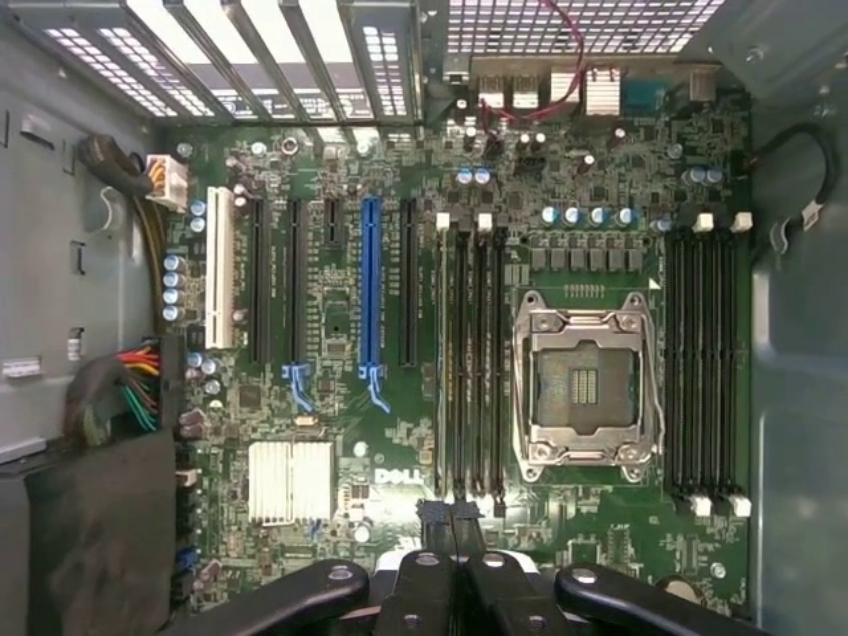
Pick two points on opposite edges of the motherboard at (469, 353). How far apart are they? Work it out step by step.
Actual span: about 30.5 cm
Endpoints: (191, 353), (747, 353)
Apparent span = 747 - 191 = 556 px
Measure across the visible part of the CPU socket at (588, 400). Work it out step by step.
Actual span: about 8.3 cm
Endpoints: (588, 310), (588, 465)
Apparent span = 465 - 310 = 155 px
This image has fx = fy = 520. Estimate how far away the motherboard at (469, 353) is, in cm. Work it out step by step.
Depth = focal length * actual span / apparent span = 520 * 30.5 / 556 = 28.5 cm
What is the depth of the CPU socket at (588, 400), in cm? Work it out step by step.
Depth = focal length * actual span / apparent span = 520 * 8.3 / 155 = 27.8 cm
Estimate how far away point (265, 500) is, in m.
0.277
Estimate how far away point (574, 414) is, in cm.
28.1
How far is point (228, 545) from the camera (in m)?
0.287
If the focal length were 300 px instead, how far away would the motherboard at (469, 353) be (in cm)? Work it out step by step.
Depth = focal length * actual span / apparent span = 300 * 30.5 / 556 = 16.5 cm
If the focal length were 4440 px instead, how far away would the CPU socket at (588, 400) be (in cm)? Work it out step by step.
Depth = focal length * actual span / apparent span = 4440 * 8.3 / 155 = 237.8 cm
